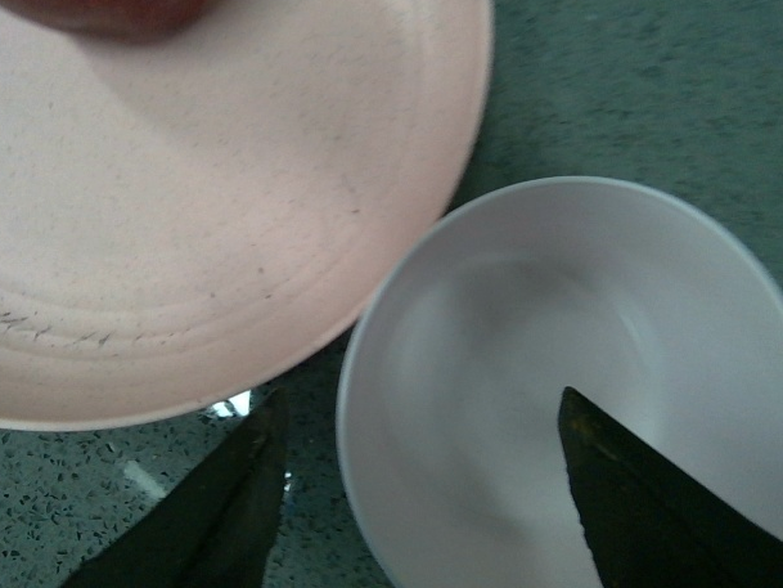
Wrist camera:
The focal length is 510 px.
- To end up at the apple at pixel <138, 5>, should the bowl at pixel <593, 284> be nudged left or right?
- Left
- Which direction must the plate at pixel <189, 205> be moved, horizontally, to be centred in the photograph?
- Right
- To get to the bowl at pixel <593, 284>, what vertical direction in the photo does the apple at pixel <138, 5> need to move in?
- Down
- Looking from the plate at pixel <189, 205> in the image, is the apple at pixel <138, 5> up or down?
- Up
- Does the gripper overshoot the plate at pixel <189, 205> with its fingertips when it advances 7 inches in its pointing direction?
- Yes
